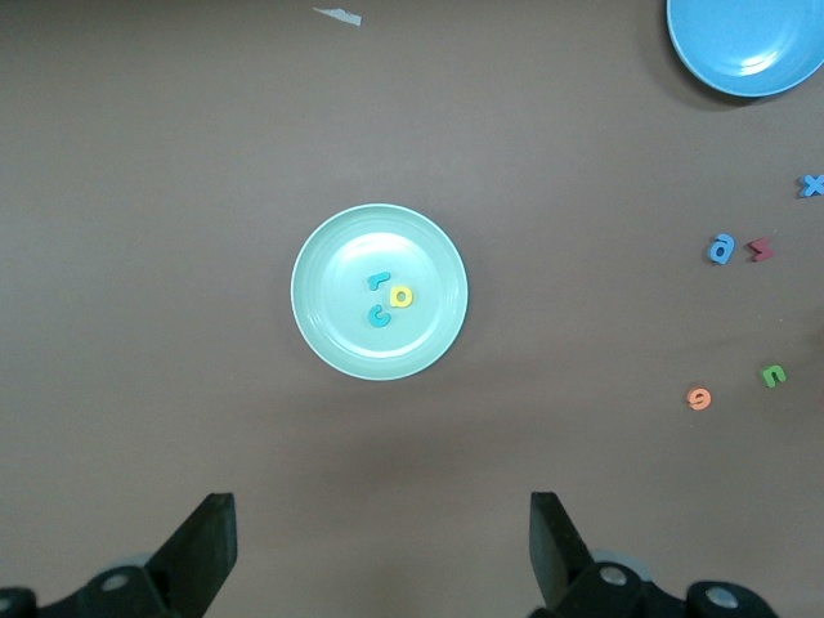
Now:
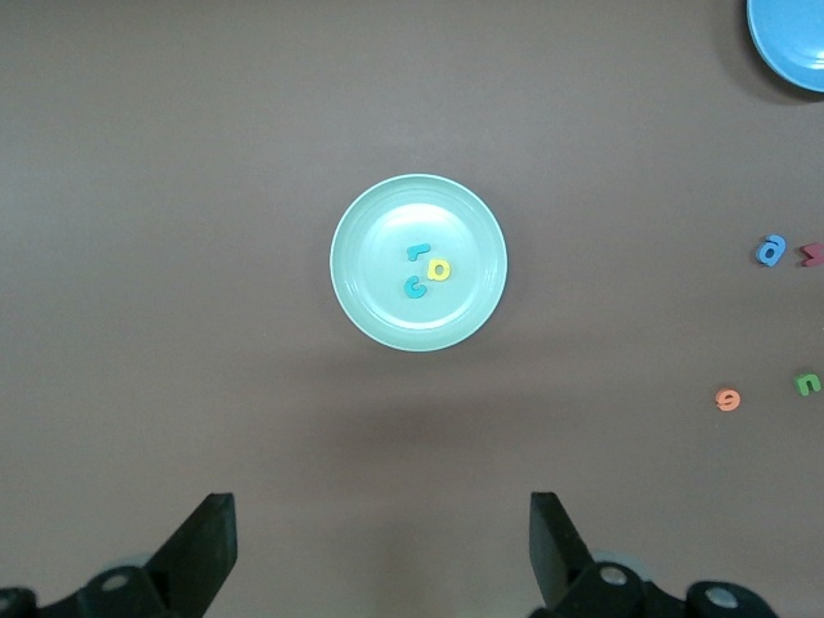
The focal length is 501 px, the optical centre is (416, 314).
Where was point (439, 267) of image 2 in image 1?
[401, 293]
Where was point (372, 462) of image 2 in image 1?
[352, 497]
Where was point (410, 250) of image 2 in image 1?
[370, 279]
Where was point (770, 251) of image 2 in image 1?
[720, 250]
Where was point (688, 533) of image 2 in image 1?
[676, 537]
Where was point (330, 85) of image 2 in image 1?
[277, 125]
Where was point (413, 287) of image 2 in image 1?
[377, 316]
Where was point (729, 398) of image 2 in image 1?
[700, 397]
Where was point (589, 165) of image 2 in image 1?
[537, 182]
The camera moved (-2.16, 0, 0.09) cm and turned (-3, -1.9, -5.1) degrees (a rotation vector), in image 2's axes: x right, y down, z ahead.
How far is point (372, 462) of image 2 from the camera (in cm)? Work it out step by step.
In image 1: (352, 497)
Lens distortion: small
With the camera's turn undone = (352, 497) rotated by (3, 1.9, 5.1) degrees = (355, 462)
Disparity in x = 355 − 372 = -17 px
Pixels from centre = 355 − 416 = -61 px
Depth = (focal length × move right − pixels from centre × move ahead) / disparity = (501 × (-2.16) − (-61) × 0.09) / (-17) = (-1082.16 − (-5.49)) / (-17) = -1076.67 / (-17) = 63.3 cm
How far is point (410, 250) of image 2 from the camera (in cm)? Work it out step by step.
In image 1: (370, 279)
Lens distortion: small
With the camera's turn undone = (370, 279) rotated by (3, 1.9, 5.1) degrees = (391, 249)
Disparity in x = 391 − 410 = -19 px
Pixels from centre = 391 − 416 = -25 px
Depth = (focal length × move right − pixels from centre × move ahead) / disparity = (501 × (-2.16) − (-25) × 0.09) / (-19) = (-1082.16 − (-2.25)) / (-19) = -1079.91 / (-19) = 56.8 cm
